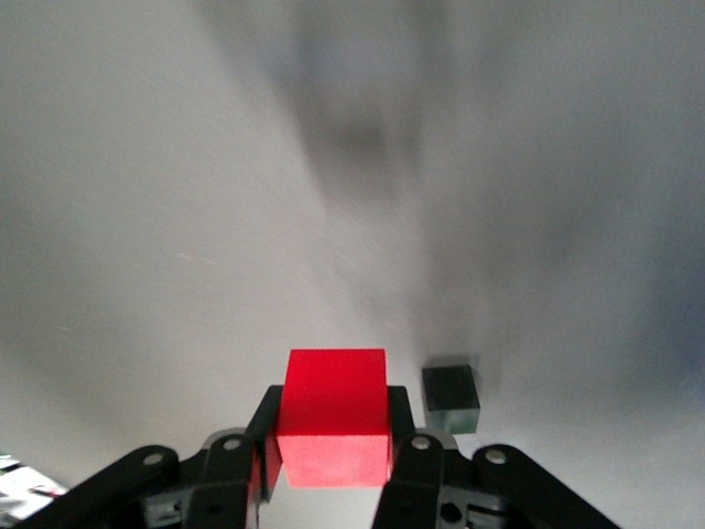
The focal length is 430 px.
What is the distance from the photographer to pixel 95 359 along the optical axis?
0.911 feet

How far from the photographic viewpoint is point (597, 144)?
0.638 ft

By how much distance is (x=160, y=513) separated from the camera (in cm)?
10.4

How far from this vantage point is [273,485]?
5.40 inches

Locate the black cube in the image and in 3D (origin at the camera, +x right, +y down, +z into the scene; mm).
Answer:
(453, 398), at (66, 89, 286)

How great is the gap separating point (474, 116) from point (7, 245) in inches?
9.42

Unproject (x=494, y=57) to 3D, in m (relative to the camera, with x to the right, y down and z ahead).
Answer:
(0.056, -0.083, 0.169)

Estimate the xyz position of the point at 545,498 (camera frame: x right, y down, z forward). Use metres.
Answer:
(0.042, 0.051, 0.093)

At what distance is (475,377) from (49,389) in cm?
30.1

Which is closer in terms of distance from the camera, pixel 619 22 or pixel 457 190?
pixel 619 22

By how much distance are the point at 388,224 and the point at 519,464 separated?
0.14 meters

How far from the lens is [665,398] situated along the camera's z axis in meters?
0.33

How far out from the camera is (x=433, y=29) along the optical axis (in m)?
0.16

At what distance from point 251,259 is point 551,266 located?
0.17 m

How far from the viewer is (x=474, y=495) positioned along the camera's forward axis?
103 millimetres

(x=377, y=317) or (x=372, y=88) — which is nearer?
(x=372, y=88)

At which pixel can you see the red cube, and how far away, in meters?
(335, 414), 0.137 meters

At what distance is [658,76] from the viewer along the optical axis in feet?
0.58

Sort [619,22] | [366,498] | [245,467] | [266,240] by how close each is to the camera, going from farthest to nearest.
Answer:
[366,498] → [266,240] → [619,22] → [245,467]
